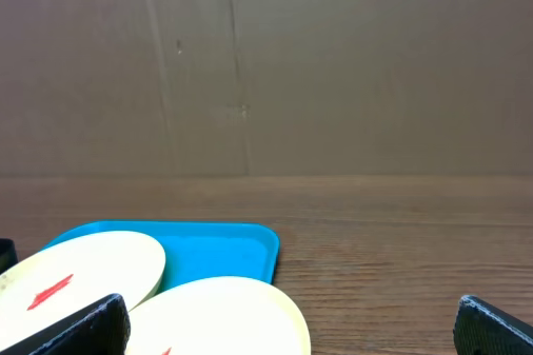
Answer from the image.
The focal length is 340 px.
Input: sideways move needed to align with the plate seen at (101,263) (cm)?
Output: 22.9 cm left
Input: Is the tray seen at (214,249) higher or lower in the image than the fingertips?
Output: higher
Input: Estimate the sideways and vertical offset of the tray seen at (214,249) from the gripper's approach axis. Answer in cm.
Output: 9.8 cm left and 18.0 cm down
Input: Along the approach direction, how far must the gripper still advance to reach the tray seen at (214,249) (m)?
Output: 0.291 m
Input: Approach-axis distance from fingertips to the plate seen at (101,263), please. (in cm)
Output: 26.2 cm
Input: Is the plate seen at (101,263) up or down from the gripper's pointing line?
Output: down
